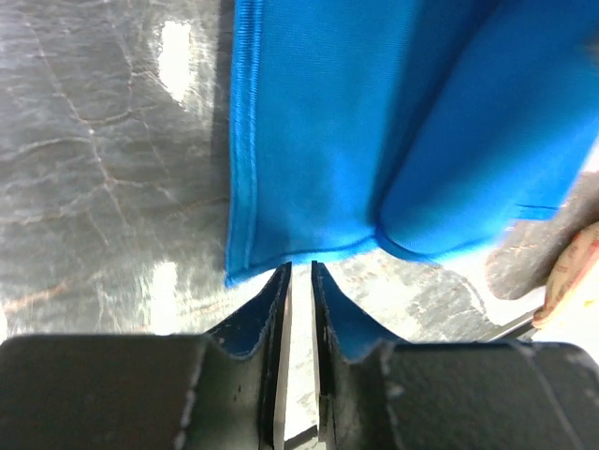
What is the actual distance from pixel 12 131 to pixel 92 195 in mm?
23

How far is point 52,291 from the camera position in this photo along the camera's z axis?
108 millimetres

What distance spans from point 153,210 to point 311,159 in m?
0.06

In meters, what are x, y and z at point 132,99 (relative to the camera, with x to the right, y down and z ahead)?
(-0.044, -0.032, 0.092)

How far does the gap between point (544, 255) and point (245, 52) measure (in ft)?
1.30

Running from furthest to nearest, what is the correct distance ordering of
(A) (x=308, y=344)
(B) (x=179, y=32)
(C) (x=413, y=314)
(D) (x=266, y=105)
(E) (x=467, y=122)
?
(C) (x=413, y=314) → (A) (x=308, y=344) → (E) (x=467, y=122) → (D) (x=266, y=105) → (B) (x=179, y=32)

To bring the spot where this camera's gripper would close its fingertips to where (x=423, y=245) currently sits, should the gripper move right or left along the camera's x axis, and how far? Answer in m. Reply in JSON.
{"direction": "right", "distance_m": 0.054}

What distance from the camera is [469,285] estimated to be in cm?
30.4

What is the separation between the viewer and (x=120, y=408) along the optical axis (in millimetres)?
30

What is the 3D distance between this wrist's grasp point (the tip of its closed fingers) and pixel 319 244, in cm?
1.6

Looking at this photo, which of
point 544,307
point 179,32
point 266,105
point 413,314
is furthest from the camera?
point 544,307

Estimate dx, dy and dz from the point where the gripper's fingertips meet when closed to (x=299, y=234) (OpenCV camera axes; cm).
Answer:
(0.0, -1.5, 0.0)

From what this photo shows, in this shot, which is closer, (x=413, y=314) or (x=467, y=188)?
(x=467, y=188)

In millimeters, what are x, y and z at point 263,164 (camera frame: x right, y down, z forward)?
(-14, -21, 123)

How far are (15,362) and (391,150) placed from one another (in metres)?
0.14

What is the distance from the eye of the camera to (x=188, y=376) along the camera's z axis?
0.114 ft

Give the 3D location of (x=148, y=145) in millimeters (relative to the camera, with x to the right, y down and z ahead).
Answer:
(-43, -22, 100)

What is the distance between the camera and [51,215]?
0.10 meters

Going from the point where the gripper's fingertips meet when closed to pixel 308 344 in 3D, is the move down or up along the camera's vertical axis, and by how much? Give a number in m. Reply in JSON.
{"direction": "down", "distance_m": 0.049}

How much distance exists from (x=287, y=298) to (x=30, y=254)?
0.08 m

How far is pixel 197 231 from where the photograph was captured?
0.410 feet

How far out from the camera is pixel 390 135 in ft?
0.48

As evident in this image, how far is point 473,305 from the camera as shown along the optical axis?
0.34 m

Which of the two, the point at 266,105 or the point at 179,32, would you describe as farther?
the point at 266,105

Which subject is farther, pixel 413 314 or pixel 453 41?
pixel 413 314

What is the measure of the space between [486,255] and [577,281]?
0.14m

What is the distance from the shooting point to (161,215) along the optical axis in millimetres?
114
